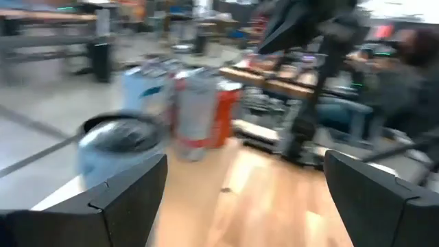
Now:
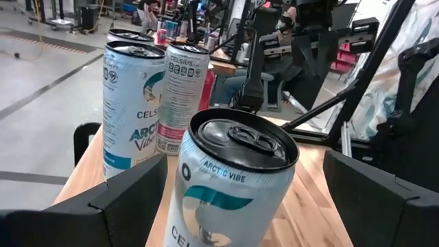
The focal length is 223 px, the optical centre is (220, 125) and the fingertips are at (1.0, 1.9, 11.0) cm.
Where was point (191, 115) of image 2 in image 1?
[200, 128]
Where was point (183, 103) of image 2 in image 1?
[193, 117]
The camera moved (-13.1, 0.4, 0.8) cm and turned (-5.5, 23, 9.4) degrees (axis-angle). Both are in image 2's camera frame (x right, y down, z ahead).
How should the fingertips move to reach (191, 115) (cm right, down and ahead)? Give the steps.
Match in image 1: (200, 128)
Lens distortion: small
Without the rotation = (200, 128) rotated by (5.5, -23, -9.4) degrees = (100, 117)
Disparity in x = 100 - 191 = -91 px
Pixels from centre = 100 - 220 = -120 px
Depth = (focal length * move right - pixels from centre * move ahead) / disparity = (223 * (-13.1) - (-120) * 0.8) / (-91) = (-2921.3 - (-96)) / (-91) = -2825.3 / (-91) = 31.0 cm
Right of the camera = (x - centre x) * depth / focal length = (191 - 220) * 31.0 / 223 = -4.0 cm
Down from the camera = (y - centre y) * depth / focal length = (115 - 125) * 31.0 / 223 = -1.4 cm
Offset = (right, down, depth) - fingertips = (-4.0, -1.4, 31.0) - (1.0, 1.9, 11.0) = (-5.0, -3.3, 20.0) cm
If I closed now, would that point be between the fingertips? no
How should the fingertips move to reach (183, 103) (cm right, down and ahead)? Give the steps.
Match in image 1: (193, 117)
Lens distortion: small
Without the rotation = (193, 117) rotated by (5.5, -23, -9.4) degrees = (88, 106)
Disparity in x = 88 - 183 = -95 px
Pixels from centre = 88 - 220 = -132 px
Depth = (focal length * move right - pixels from centre * move ahead) / disparity = (223 * (-13.1) - (-132) * 0.8) / (-95) = (-2921.3 - (-105.6)) / (-95) = -2815.7 / (-95) = 29.6 cm
Right of the camera = (x - centre x) * depth / focal length = (183 - 220) * 29.6 / 223 = -4.9 cm
Down from the camera = (y - centre y) * depth / focal length = (103 - 125) * 29.6 / 223 = -2.9 cm
Offset = (right, down, depth) - fingertips = (-4.9, -2.9, 29.6) - (1.0, 1.9, 11.0) = (-5.9, -4.8, 18.6) cm
If I closed now, would that point be between the fingertips? no
